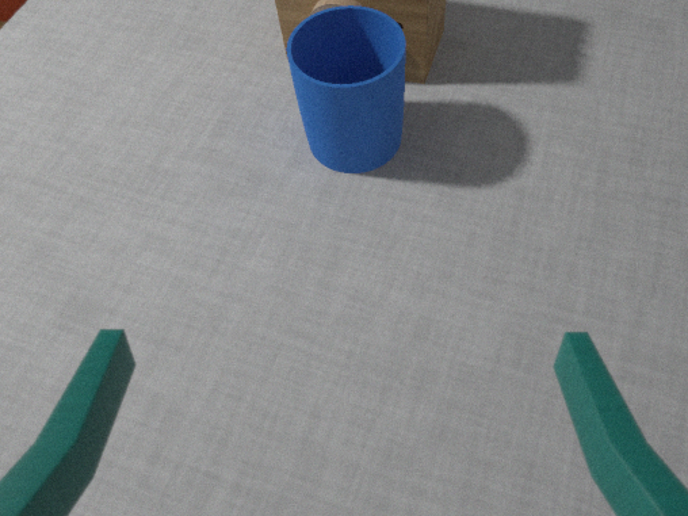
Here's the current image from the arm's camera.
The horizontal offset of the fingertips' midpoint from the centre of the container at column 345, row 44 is 20.5 centimeters.
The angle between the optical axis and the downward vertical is 30 deg.
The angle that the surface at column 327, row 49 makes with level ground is 89 deg.
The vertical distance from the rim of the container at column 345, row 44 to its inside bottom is 6.6 centimeters.
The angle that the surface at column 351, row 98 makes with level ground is 90 deg.
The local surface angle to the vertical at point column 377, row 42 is 0 deg.
